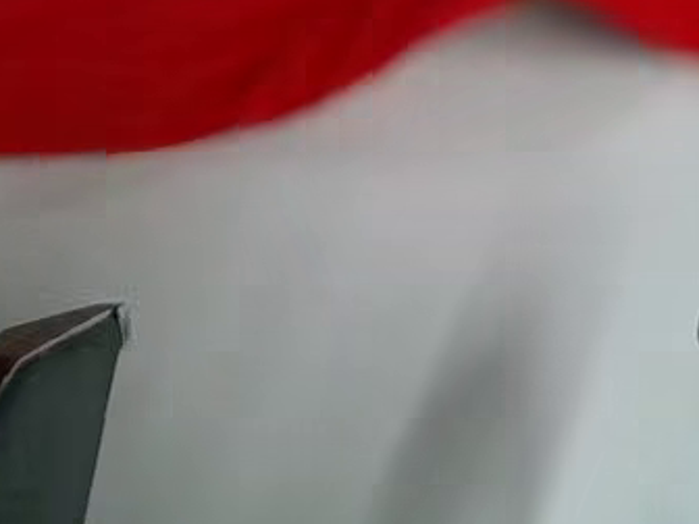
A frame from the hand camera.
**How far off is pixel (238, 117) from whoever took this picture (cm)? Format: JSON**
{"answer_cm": 13.0}

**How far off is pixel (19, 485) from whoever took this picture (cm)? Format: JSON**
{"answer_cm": 7.2}

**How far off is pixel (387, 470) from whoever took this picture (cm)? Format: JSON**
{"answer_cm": 12.1}

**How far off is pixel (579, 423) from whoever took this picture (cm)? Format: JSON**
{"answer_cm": 13.0}

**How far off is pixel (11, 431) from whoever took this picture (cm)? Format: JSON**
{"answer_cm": 7.1}

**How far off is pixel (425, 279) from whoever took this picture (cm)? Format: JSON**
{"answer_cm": 13.2}

